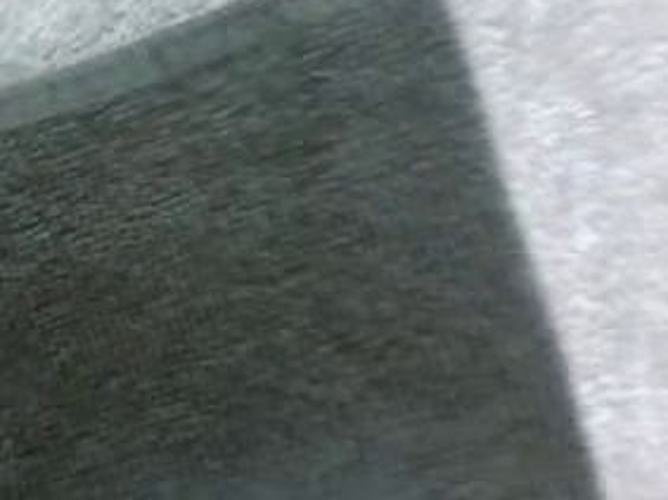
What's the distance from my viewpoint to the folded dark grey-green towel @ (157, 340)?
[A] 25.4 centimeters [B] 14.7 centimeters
A
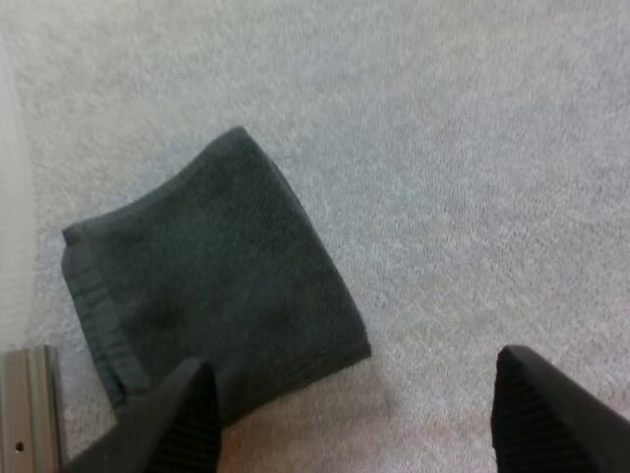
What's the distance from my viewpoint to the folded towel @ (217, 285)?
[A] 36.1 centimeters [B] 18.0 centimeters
A
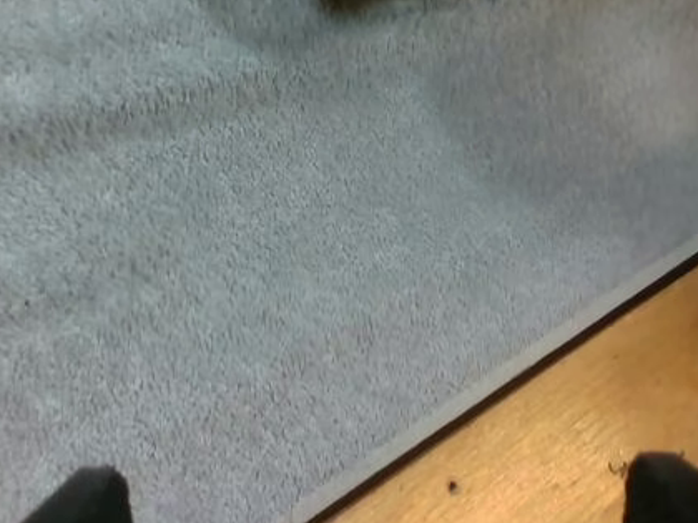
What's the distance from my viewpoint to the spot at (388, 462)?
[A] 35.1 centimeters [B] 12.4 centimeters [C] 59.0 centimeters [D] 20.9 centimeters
A
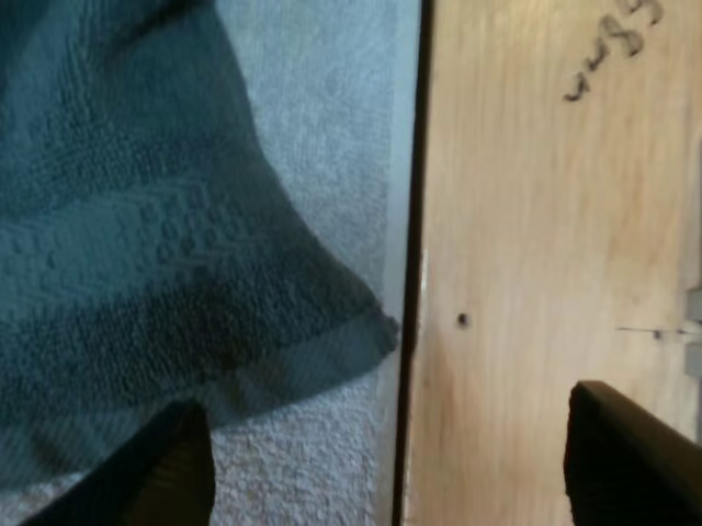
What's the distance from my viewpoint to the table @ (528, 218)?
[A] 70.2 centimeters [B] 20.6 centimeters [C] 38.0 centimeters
B
